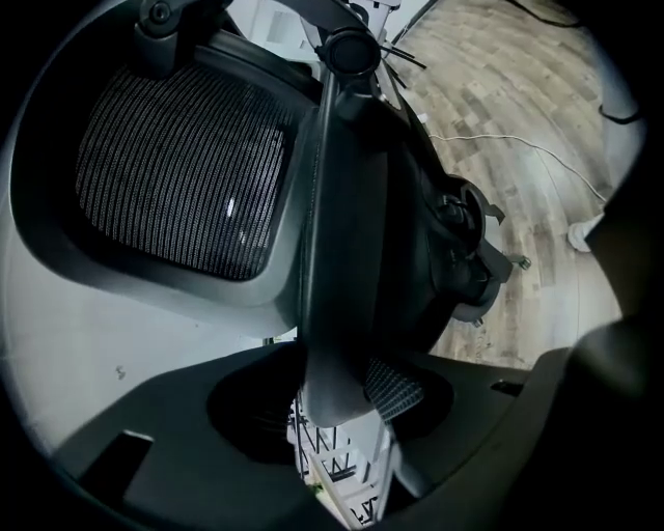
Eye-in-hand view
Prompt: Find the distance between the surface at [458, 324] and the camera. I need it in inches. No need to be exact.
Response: 30 in.

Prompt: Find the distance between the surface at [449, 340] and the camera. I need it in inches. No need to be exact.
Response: 31 in.

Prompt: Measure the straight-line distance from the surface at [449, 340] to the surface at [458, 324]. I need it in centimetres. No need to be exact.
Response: Somewhere around 12 cm.

